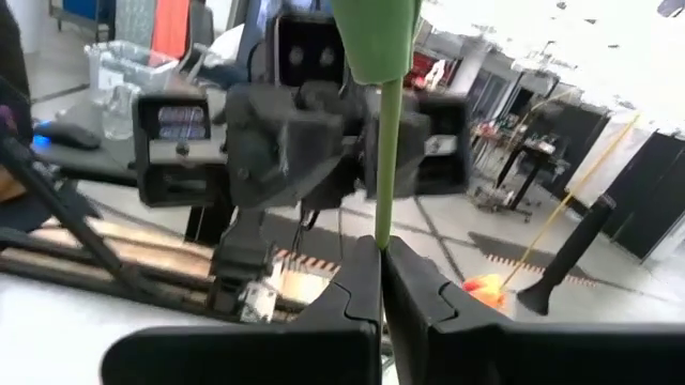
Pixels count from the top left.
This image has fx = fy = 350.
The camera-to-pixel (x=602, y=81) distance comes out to 4.25 m.
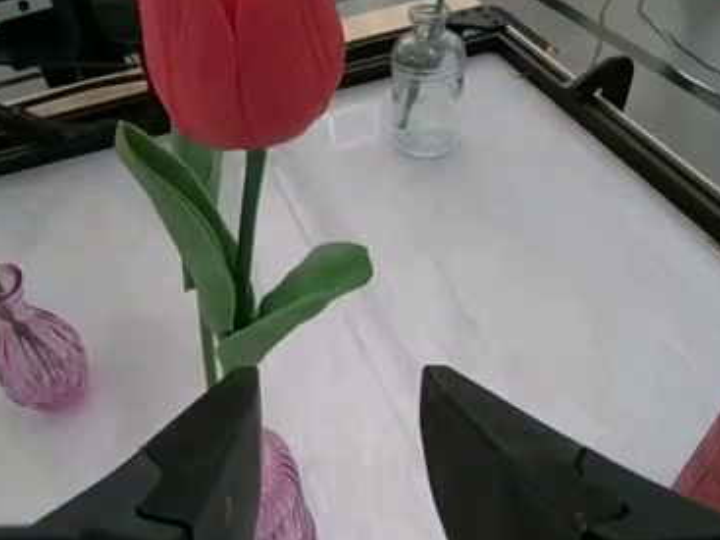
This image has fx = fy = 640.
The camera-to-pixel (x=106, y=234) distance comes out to 0.58 m.
